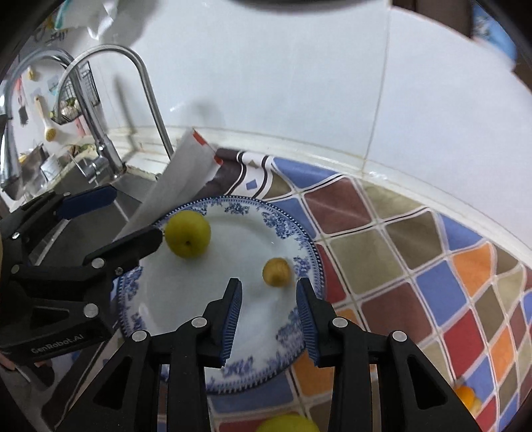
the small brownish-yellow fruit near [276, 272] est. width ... 1 in
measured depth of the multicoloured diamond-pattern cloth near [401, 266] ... 7 in
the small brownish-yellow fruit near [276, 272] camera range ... 7 in
